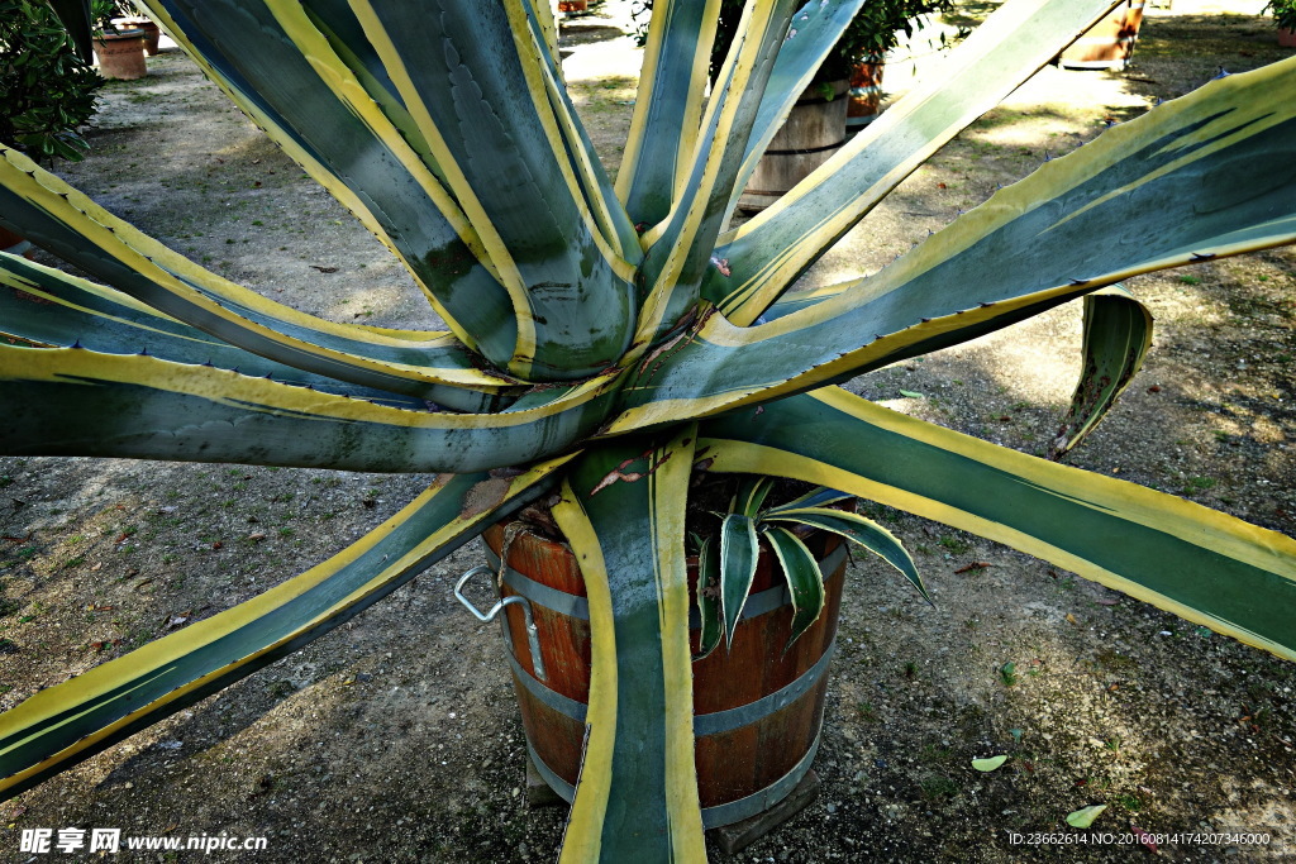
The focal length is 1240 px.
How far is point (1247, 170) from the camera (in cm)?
131.0
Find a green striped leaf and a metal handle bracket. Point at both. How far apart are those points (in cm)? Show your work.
Green striped leaf: pixel (1104, 362), depth ~ 188.4 cm
Metal handle bracket: pixel (499, 607), depth ~ 183.7 cm
Offset in the image plane ~ 98.8 cm
Depth offset = 188.4 - 183.7 = 4.7 cm
Straight-line distance = sqrt(offset in the image plane**2 + depth offset**2) = sqrt(98.8**2 + 4.7**2) = 98.9 cm
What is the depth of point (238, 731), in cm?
245.5
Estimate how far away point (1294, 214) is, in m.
1.26
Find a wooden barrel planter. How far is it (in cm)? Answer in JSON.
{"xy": [727, 685], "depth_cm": 193.6}
